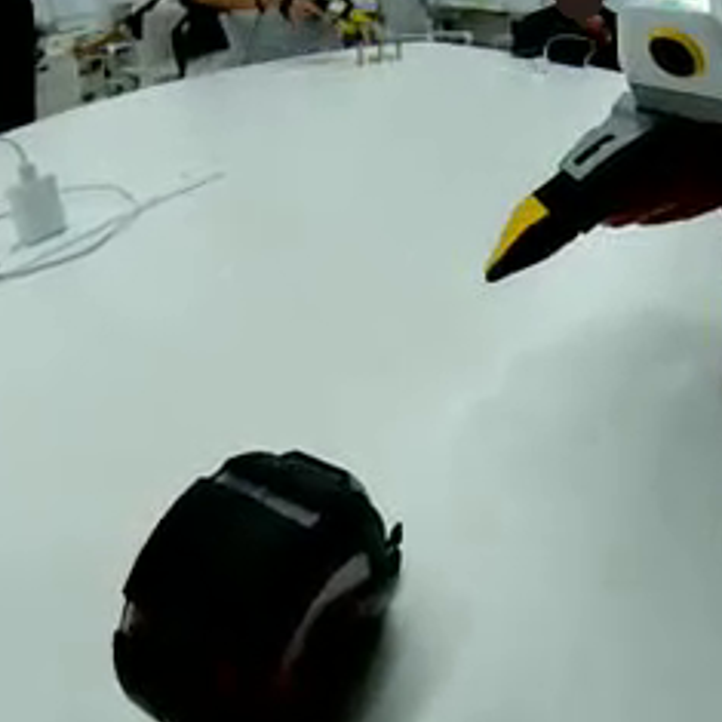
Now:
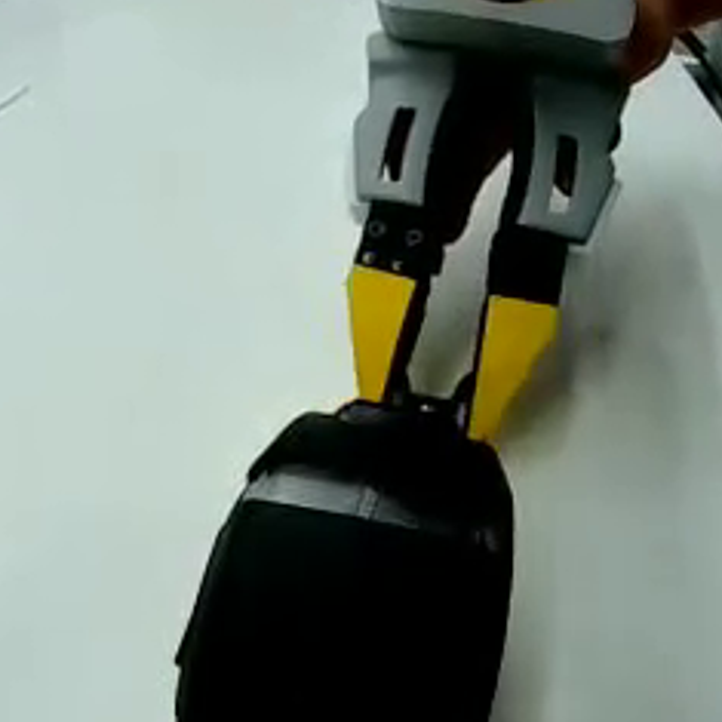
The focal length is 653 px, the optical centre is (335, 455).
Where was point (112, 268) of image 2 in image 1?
[245, 342]
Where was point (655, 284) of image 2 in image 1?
[685, 442]
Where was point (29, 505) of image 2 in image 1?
[125, 491]
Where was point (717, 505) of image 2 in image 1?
[654, 631]
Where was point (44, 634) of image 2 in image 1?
[101, 575]
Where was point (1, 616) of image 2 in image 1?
[77, 556]
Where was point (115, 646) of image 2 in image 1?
hidden
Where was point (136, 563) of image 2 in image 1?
hidden
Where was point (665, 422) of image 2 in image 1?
[636, 555]
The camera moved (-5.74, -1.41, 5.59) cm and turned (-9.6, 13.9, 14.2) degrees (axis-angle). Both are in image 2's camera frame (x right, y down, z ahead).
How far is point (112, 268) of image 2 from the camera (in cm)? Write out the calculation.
Match in image 1: (245, 342)
Lens distortion: too large to triangulate
Estimated depth: about 27.6 cm
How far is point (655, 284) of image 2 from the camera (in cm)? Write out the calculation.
Match in image 1: (685, 442)
Lens distortion: too large to triangulate
Estimated depth: about 26.6 cm
